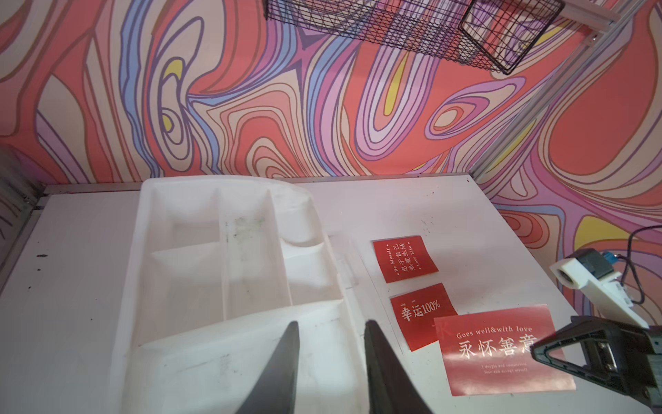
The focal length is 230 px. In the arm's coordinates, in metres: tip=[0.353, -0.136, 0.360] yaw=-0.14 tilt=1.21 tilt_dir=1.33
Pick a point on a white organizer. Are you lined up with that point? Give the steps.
White organizer: at (251, 236)
Where the gripper would land if lowered vertically: (274, 399)
Offset right in the image ≈ -0.058 m
Offset up in the image ≈ 0.120 m
Image right, in the arm's axes = (cos(yaw), sin(yaw)) = (cos(-0.14), sin(-0.14)) = (0.990, -0.140)
Image up, in the arm's axes = (-sin(yaw), cos(yaw)) = (0.140, 0.990)
Move = offset right × image right + offset up × image up = -0.058 × (0.990, -0.140) + 0.120 × (0.140, 0.990) = (-0.041, 0.127) m
New position = tip + move = (0.353, -0.136) + (-0.041, 0.127) = (0.312, -0.009) m
Distance to move = √((-0.041)² + 0.127²) = 0.133 m
Lined up (within 0.02 m)? 0.133 ≥ 0.02, so no
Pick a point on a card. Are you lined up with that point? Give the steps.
Card: at (486, 341)
Where the gripper would land if lowered vertically: (274, 399)
Offset right in the image ≈ 0.267 m
Offset up in the image ≈ 0.053 m
Image right, in the arm's axes = (cos(yaw), sin(yaw)) = (cos(-0.14), sin(-0.14)) = (0.990, -0.140)
Image up, in the arm's axes = (-sin(yaw), cos(yaw)) = (0.140, 0.990)
Move = offset right × image right + offset up × image up = 0.267 × (0.990, -0.140) + 0.053 × (0.140, 0.990) = (0.272, 0.015) m
New position = tip + move = (0.353, -0.136) + (0.272, 0.015) = (0.625, -0.121) m
Distance to move = √(0.272² + 0.015²) = 0.272 m
Lined up (within 0.02 m)? 0.272 ≥ 0.02, so no
